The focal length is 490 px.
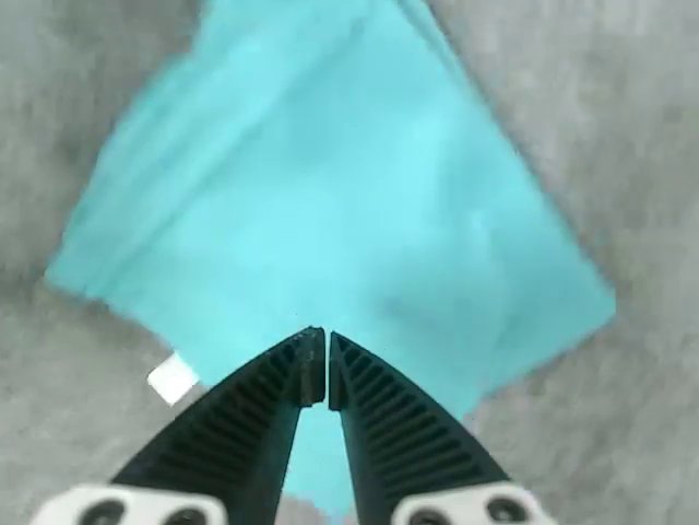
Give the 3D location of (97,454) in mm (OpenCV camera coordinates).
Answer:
(-117, 85, 220)

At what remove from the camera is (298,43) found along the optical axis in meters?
0.17

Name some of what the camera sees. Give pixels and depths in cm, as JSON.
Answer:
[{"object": "small white tag", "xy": [170, 378], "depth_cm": 20.8}]

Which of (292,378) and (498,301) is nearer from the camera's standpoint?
(292,378)

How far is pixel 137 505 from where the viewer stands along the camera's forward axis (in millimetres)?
69

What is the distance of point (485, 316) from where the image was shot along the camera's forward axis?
203 millimetres

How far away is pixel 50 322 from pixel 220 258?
7.4 centimetres

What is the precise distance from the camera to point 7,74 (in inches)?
6.57

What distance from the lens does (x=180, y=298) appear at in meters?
0.20

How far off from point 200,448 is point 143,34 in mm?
141

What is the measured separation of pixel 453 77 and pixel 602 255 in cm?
9.1

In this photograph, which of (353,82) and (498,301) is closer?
(353,82)

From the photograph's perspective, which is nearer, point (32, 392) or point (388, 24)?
point (388, 24)

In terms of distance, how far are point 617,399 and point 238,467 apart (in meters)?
0.19

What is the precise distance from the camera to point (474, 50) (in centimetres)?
17.0

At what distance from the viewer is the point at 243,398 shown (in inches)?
4.01

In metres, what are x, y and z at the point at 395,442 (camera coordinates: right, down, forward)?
(0.007, 0.033, 0.092)

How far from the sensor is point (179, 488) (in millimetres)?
77
